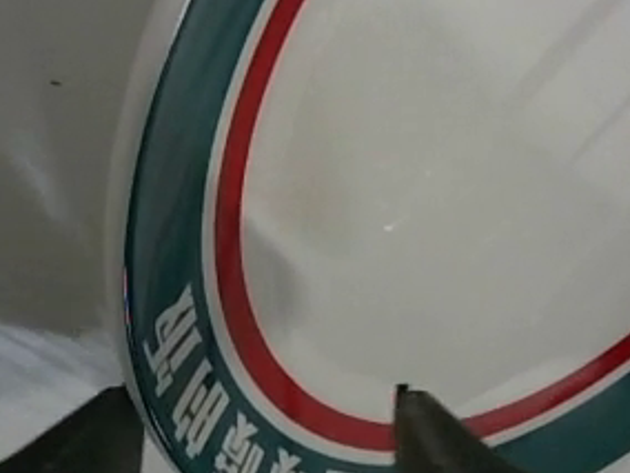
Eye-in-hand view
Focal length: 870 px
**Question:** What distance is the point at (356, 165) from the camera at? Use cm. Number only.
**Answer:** 15.7

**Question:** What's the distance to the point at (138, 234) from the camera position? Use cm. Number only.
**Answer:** 11.6

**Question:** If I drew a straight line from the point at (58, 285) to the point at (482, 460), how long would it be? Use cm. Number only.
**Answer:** 7.6

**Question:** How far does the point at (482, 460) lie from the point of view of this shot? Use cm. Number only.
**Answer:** 10.3

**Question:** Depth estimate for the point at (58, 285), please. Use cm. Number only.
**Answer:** 14.2

